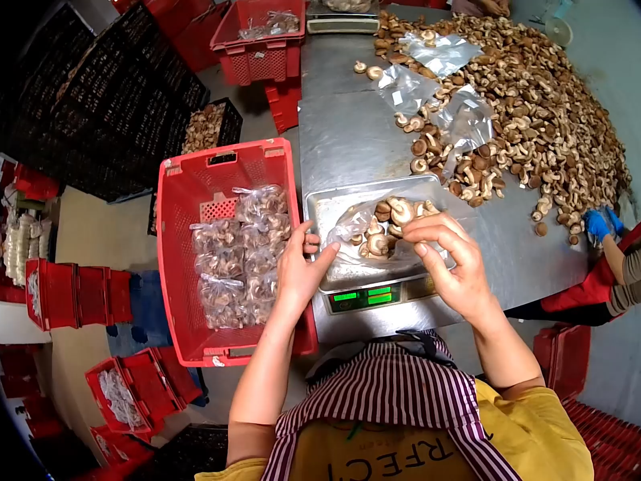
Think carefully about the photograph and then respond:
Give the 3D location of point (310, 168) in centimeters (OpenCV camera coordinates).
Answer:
(-3.4, -21.9, 73.3)

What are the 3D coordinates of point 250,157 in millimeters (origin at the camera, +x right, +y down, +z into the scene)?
(-230, -265, 745)

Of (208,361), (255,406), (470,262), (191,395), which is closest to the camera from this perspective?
(470,262)

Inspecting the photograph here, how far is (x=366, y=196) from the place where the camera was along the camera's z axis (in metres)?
0.583

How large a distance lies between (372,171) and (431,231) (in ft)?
1.619

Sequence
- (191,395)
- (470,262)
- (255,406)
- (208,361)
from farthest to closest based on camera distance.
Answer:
(191,395) → (208,361) → (255,406) → (470,262)

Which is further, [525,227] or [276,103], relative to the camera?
[276,103]

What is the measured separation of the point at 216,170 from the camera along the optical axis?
0.718 metres

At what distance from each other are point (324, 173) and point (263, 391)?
0.600 m

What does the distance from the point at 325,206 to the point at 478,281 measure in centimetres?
41.6

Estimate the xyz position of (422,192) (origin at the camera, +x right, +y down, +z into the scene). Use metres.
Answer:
(0.222, -0.106, 0.501)

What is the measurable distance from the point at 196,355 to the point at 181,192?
20.55 inches

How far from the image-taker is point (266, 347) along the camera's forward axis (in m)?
0.346

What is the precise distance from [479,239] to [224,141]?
5.380 feet

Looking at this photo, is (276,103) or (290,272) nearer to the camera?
(290,272)

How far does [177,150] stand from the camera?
4.927 ft

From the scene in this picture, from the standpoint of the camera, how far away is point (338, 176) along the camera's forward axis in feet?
2.339

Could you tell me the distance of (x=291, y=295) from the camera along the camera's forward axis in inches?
14.14

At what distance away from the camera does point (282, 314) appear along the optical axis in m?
0.353

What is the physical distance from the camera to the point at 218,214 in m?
0.952

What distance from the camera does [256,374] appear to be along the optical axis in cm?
33.7

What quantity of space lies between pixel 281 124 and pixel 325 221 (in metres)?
1.299
